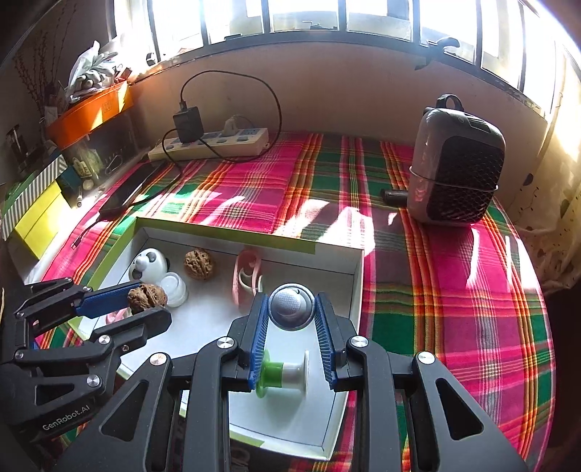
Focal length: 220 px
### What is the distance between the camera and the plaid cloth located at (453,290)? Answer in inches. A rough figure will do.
7

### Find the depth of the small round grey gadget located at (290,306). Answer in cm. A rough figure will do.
10

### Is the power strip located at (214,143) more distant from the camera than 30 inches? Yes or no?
no

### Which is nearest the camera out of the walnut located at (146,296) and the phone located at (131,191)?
walnut

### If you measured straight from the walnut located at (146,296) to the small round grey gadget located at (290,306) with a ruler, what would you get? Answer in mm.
92

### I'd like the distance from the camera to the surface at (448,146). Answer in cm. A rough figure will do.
15

